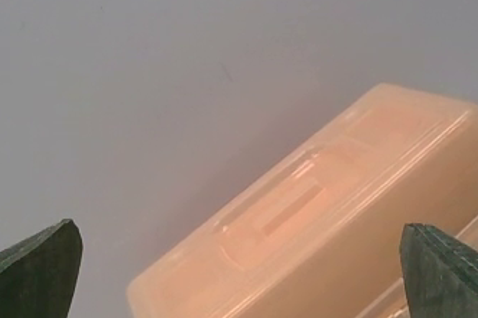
gripper has to go left to reach the pink box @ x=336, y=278? (yes/no) no
fingertips to the pink box, forward component along the tool axis only, in mm? Number only. 177
